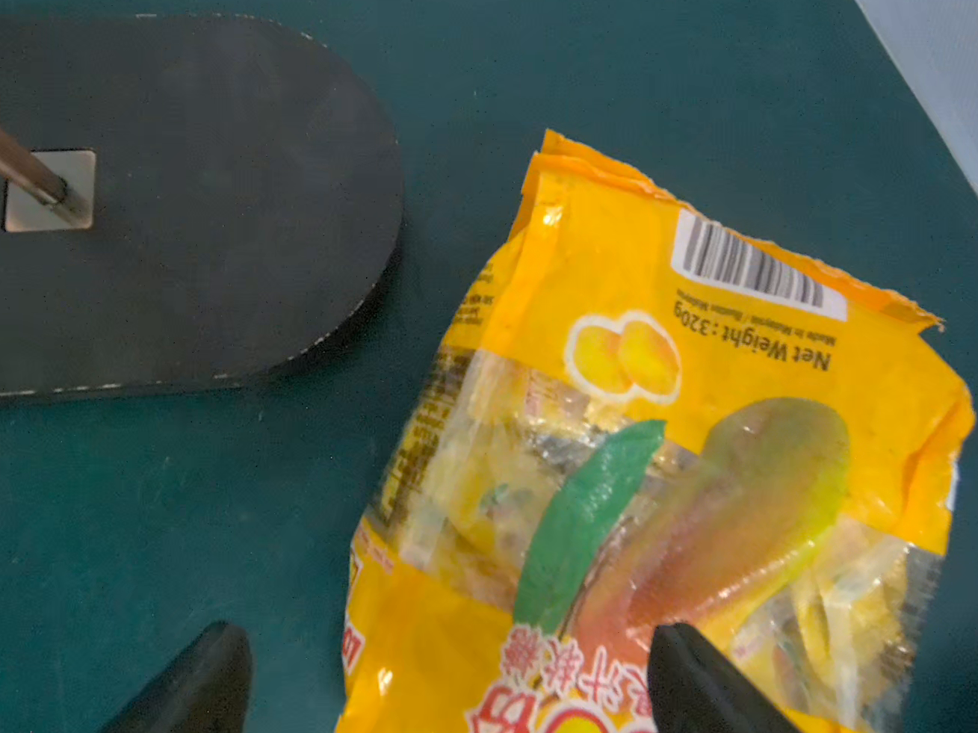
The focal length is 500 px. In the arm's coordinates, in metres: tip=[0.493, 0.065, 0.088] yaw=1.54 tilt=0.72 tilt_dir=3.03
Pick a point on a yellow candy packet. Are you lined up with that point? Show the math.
Yellow candy packet: at (677, 474)
Where the gripper would land if lowered straight down: (439, 630)
Error right in the image: about 0.060 m
Error up in the image: about 0.033 m
Image right, in the arm's axes = (cos(yaw), sin(yaw)) = (cos(1.54), sin(1.54)) = (0.031, 1.000)
Image up, in the arm's axes = (-sin(yaw), cos(yaw)) = (-1.000, 0.031)
Move = error right * image right + error up * image up = 0.060 * (0.031, 1.000) + 0.033 * (-1.000, 0.031) = (-0.031, 0.061) m
Target = tip + move = (0.493, 0.065) + (-0.031, 0.061) = (0.462, 0.126) m
Length of the move = sqrt((-0.031)^2 + 0.061^2) = 0.068 m
Lined up (within 0.02 m)? 0.068 >= 0.02, so no
